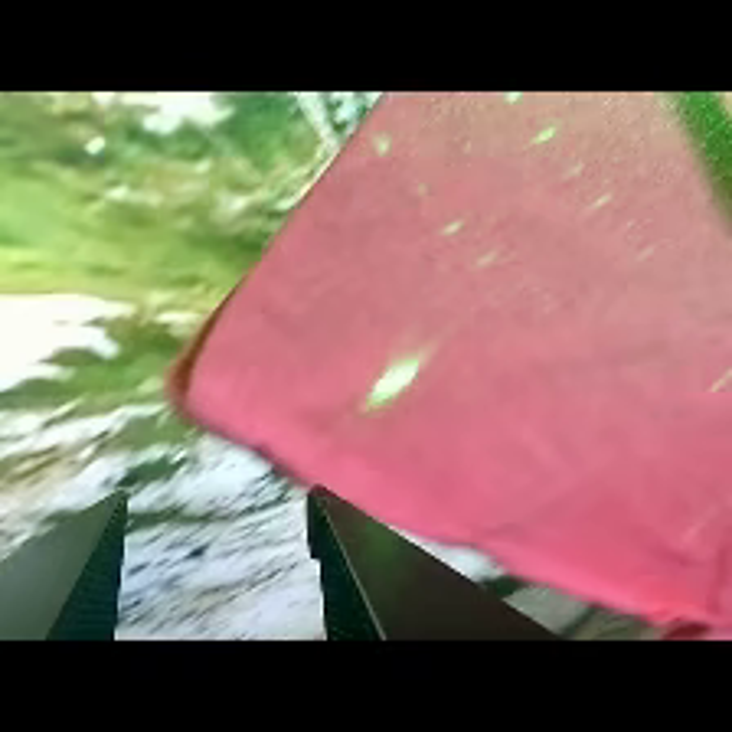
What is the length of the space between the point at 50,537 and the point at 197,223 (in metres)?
0.070

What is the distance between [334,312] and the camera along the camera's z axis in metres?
0.194

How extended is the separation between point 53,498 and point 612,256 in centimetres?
17.4

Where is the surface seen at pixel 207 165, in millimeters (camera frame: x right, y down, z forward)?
(-27, -43, 159)

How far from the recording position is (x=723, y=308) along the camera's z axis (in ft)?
0.956

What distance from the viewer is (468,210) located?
0.659 ft

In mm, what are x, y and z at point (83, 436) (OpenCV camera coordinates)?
(-56, 13, 173)

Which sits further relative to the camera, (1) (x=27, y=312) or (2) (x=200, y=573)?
(2) (x=200, y=573)

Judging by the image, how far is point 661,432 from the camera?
311 mm

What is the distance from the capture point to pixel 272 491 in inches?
8.35

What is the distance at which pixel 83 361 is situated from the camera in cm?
16.5

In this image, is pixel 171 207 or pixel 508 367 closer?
pixel 171 207

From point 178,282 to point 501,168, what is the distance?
0.089 meters

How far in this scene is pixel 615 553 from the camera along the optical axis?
338 millimetres

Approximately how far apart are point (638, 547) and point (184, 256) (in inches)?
10.46

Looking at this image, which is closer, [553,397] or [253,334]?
[253,334]

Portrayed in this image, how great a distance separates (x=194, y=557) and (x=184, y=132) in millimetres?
111

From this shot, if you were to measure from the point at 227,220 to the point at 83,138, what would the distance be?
34 mm

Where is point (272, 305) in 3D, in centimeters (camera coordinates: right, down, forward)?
(-1.5, -1.7, 18.3)

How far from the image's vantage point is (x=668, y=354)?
0.937 ft

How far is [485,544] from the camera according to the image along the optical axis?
0.280m
